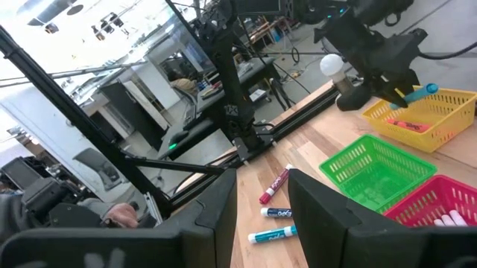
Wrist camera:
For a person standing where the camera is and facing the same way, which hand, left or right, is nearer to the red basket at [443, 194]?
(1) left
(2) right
(2)
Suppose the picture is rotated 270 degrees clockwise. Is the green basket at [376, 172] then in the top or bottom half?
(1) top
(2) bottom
(1)
